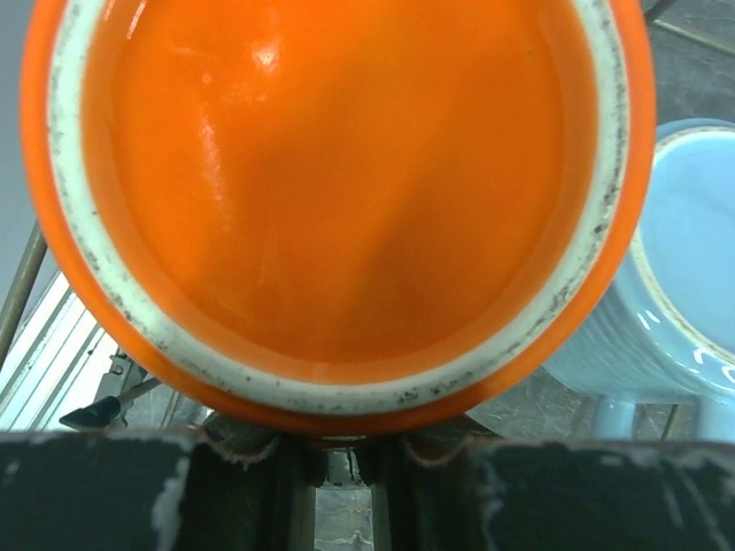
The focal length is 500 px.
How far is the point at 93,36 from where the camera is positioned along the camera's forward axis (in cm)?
7.3

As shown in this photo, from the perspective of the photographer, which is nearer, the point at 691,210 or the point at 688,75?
the point at 691,210

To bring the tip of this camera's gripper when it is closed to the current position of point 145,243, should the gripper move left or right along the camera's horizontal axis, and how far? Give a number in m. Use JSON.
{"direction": "left", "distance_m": 0.031}

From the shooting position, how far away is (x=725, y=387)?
153mm

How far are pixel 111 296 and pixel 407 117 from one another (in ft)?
0.187

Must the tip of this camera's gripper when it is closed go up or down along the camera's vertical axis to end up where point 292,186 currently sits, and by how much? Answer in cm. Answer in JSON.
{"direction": "up", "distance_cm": 3.5}

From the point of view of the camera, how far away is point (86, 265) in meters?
0.075

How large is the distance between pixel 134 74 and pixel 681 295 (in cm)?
16.3

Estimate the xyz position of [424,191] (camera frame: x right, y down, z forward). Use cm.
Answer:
(1.0, -1.5, 8.7)

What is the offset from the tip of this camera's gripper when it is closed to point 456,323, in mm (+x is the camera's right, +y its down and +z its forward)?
(22, -11, -64)

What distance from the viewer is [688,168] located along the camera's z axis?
171 mm

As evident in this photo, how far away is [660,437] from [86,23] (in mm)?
329

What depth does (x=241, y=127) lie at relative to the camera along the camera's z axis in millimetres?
85

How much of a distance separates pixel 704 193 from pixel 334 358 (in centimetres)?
15.1

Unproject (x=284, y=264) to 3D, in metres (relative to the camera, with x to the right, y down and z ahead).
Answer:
(-0.015, -0.002, 0.087)

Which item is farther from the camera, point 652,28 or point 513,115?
point 652,28

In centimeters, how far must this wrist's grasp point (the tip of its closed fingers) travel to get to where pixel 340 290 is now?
6.4

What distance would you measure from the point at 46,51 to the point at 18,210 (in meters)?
0.220

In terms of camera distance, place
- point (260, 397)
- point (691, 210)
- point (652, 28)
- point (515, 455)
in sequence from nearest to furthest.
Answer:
point (515, 455) < point (260, 397) < point (691, 210) < point (652, 28)

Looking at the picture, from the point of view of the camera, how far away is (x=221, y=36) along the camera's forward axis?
0.082 m

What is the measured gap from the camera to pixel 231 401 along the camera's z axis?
78 mm

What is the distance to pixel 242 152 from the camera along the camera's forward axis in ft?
0.281

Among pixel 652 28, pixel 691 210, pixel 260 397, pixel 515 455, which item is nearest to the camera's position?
pixel 515 455

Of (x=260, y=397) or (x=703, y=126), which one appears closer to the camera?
(x=260, y=397)

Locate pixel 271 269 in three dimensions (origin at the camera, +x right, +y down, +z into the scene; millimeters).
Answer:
(-17, -1, 87)

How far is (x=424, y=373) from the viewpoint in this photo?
79 mm
